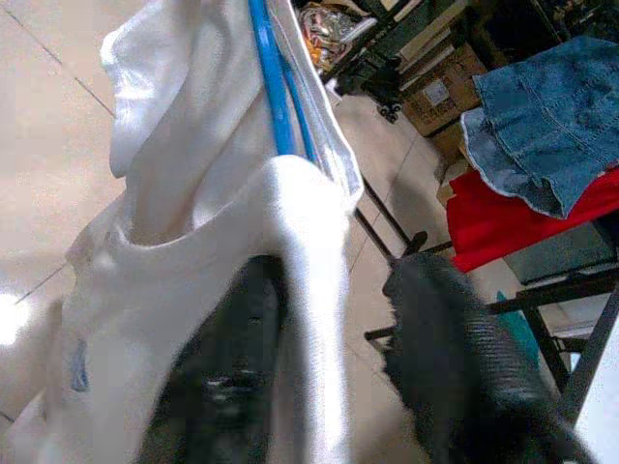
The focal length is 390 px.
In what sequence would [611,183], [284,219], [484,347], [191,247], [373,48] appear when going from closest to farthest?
[484,347] < [284,219] < [191,247] < [611,183] < [373,48]

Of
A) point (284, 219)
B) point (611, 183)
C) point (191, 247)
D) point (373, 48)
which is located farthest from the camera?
point (373, 48)

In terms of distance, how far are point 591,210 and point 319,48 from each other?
104.2 centimetres

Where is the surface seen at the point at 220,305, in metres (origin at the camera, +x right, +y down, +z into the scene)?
(-0.018, 0.015, 0.075)

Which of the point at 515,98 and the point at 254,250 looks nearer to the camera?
the point at 254,250

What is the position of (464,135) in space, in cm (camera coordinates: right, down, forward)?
(42.1, -25.7, 106.0)

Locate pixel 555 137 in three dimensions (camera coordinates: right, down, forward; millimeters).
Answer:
(564, -212, 893)

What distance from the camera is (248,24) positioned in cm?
15.7

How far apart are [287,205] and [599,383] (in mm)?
347

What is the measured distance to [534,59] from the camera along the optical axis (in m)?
0.989

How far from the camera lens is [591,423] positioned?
10.93 inches

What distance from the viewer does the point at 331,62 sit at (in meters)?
1.463

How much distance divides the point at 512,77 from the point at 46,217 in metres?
1.130

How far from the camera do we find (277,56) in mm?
142

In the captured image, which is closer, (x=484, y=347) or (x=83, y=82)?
(x=484, y=347)

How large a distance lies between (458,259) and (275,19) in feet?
3.280

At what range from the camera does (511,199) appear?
101.9 cm

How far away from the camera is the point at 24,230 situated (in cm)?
72.6

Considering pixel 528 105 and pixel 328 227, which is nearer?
pixel 328 227

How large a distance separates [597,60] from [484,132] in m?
0.273

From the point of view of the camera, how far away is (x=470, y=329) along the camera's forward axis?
6.6 cm

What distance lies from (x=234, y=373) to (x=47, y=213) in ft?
2.821

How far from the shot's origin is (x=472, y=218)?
42.98 inches
